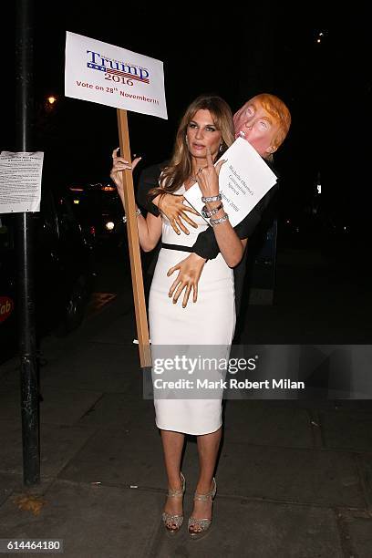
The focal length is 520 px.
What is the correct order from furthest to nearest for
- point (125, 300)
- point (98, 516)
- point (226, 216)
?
1. point (125, 300)
2. point (98, 516)
3. point (226, 216)

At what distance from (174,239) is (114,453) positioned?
1709mm

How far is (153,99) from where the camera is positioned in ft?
9.02

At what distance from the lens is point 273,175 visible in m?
2.38

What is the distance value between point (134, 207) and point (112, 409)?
2.21 m

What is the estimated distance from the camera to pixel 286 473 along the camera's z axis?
3295mm

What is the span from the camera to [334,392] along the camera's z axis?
15.5ft

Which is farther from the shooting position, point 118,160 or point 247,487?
point 247,487

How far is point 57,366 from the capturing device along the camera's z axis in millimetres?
5387

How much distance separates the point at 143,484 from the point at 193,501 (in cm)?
35

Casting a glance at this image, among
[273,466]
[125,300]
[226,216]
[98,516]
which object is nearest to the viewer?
[226,216]

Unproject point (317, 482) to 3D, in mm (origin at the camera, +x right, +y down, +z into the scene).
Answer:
(799, 1236, 3184)

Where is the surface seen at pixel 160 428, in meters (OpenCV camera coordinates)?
(-0.13, 0.76, 2.66)

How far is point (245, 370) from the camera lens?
5.30m

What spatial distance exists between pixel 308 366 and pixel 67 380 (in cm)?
246

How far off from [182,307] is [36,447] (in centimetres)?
129

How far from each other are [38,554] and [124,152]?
6.45ft

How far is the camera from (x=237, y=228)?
2400 millimetres

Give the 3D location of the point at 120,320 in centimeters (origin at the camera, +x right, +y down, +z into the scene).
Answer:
(-92, 58, 739)

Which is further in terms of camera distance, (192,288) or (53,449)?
(53,449)

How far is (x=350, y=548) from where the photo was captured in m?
2.57

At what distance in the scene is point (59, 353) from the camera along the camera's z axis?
5859 millimetres

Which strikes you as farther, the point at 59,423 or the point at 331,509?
the point at 59,423
